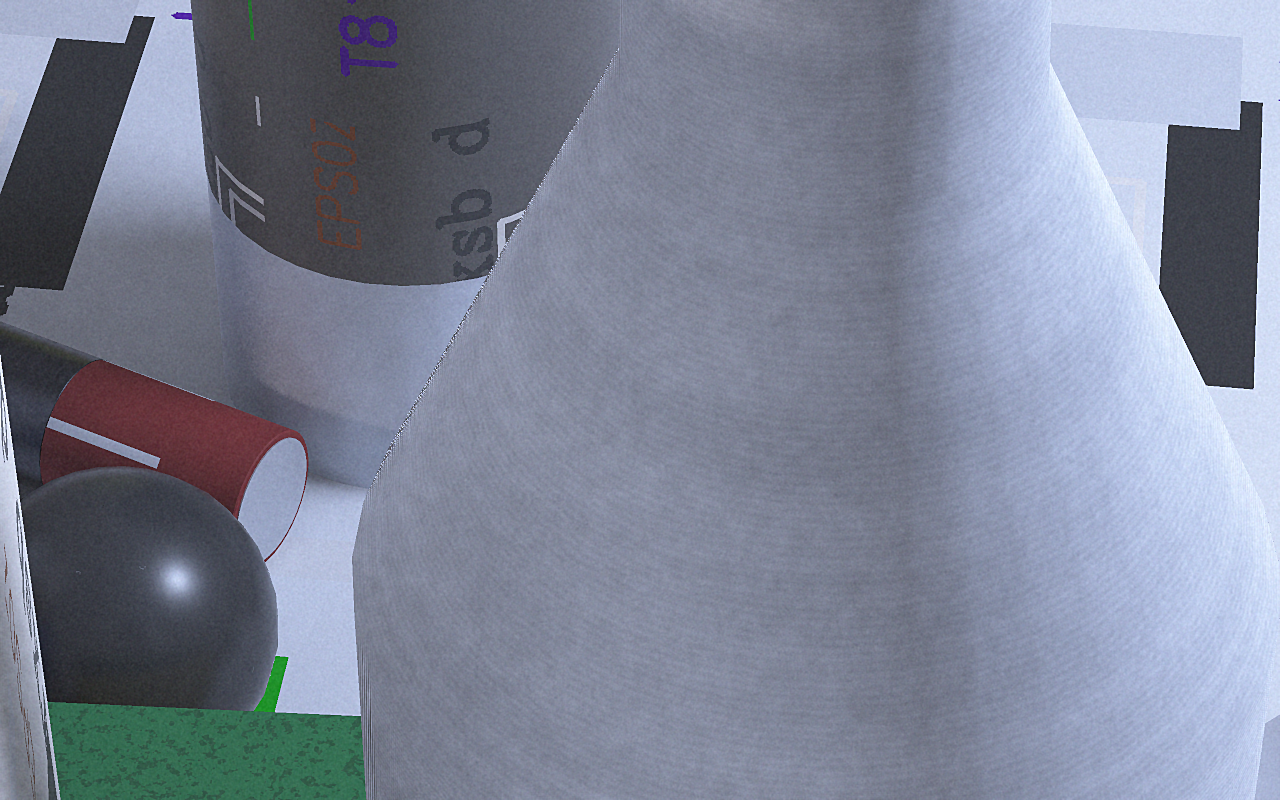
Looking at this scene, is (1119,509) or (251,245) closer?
(1119,509)

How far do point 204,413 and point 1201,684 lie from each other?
29.4cm

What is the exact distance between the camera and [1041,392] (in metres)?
0.32

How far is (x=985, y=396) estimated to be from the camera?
0.32 metres

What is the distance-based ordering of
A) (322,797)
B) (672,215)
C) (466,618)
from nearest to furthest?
(672,215) < (466,618) < (322,797)

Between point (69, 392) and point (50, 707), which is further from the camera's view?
point (69, 392)

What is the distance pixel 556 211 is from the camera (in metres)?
0.33

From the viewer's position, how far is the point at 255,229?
60.8cm

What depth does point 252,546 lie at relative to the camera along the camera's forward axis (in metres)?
0.58

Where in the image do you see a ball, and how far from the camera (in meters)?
(147, 593), 0.561 meters

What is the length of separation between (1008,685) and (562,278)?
0.04 metres

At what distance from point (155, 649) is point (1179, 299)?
183mm

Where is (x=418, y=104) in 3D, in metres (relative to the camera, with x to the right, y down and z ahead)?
(-0.030, -0.040, 0.582)

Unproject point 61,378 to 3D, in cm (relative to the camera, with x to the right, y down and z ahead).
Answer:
(-8.2, -0.3, 61.8)

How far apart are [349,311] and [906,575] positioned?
0.29 metres

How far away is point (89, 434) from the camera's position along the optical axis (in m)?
0.61

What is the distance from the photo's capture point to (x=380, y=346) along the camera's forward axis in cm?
61.2

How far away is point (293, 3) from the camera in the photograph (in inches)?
22.60
